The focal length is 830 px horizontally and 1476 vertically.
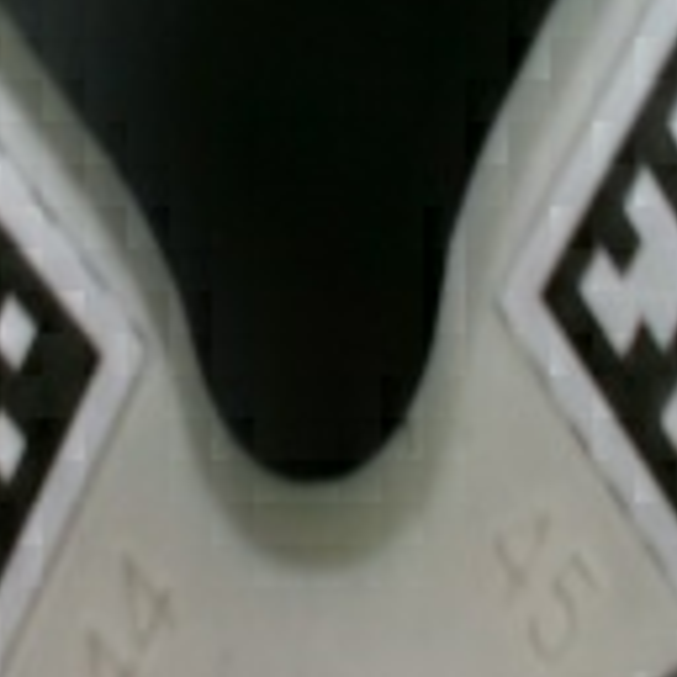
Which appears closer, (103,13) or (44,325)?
(44,325)

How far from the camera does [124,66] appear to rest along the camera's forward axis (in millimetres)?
101

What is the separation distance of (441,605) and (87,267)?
0.116 feet

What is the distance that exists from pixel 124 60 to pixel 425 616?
0.053 m

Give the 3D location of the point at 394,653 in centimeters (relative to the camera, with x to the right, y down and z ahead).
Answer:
(0.5, 1.6, 7.6)

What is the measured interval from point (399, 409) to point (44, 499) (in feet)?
0.167

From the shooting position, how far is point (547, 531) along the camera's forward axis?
0.076 m

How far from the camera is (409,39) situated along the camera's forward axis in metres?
0.103

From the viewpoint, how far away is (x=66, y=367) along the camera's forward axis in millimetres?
69

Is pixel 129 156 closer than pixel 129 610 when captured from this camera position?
No

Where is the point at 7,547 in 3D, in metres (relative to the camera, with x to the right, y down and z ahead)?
(-0.028, 0.010, 0.070)

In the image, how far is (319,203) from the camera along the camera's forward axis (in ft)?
0.343

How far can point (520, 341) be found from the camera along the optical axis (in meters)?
0.074

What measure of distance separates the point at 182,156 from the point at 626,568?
5.8 cm

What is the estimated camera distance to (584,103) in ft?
0.235

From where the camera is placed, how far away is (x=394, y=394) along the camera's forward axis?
0.356 ft

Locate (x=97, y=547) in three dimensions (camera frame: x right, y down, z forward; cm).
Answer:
(-2.1, 1.0, 7.1)

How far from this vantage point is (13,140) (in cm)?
6.6

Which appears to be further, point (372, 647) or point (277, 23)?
point (277, 23)
